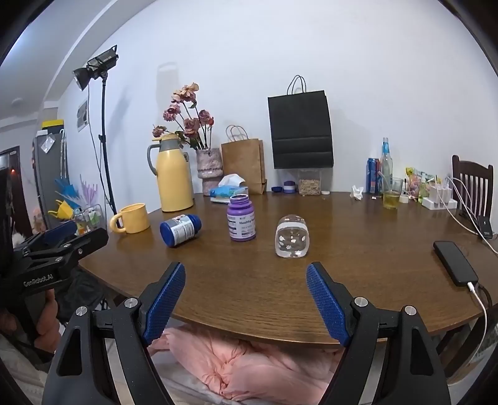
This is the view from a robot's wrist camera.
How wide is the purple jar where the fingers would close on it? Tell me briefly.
Somewhere near 6.1 cm.
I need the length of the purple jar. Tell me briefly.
About 10.5 cm, I think.
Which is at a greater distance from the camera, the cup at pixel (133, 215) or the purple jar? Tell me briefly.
Farther: the cup
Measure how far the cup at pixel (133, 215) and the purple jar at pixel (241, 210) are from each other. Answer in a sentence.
I'd say 35.7 cm.
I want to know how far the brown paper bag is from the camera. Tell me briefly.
89.2 cm, roughly.
